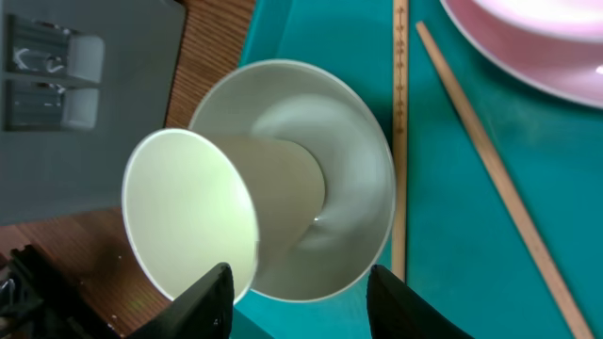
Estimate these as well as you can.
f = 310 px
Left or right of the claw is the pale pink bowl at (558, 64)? That's right.
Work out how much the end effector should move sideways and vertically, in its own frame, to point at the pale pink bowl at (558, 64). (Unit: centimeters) Go 10.9 cm right and 5.8 cm up.
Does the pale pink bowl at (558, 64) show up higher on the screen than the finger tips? Yes.
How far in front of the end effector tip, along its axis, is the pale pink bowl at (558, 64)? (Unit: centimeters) About 6.3 cm.
